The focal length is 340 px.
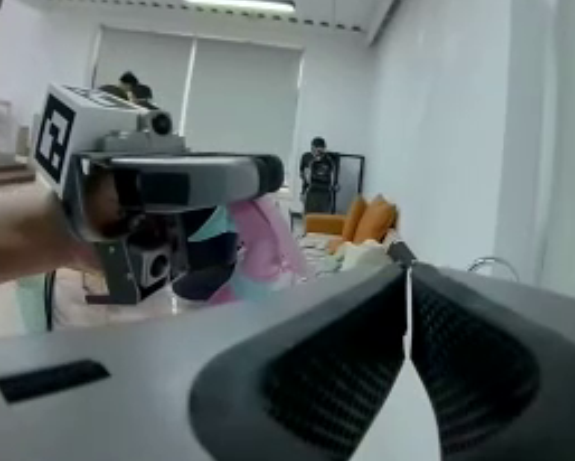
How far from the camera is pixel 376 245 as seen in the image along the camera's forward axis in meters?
2.172

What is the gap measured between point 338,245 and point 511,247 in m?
1.550

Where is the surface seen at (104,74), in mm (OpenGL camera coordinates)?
(-2508, 1773, -4202)

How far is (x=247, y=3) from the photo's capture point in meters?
2.728

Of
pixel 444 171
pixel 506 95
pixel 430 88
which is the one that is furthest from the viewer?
pixel 430 88

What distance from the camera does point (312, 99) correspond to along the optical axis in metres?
3.620

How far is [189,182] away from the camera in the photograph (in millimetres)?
221

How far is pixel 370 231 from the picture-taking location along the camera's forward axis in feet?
7.660

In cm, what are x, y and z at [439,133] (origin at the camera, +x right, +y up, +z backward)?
(70.1, 43.1, -144.5)

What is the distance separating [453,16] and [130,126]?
1549mm

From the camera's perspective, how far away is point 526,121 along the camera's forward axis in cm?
80.6

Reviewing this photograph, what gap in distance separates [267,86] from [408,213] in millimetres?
2433

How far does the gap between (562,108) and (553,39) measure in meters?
0.242

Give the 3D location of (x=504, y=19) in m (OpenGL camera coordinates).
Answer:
(0.651, 0.629, -0.753)

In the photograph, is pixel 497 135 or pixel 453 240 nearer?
pixel 497 135

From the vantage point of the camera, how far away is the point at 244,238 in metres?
0.255

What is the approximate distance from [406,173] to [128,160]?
2.092 meters

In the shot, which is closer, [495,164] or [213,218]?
[213,218]

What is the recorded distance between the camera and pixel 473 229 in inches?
42.63

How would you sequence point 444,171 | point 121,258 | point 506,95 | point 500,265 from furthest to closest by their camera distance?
point 444,171 → point 500,265 → point 506,95 → point 121,258

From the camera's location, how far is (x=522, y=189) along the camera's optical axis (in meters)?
0.869

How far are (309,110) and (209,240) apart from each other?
11.862 ft

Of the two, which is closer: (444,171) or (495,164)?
(495,164)
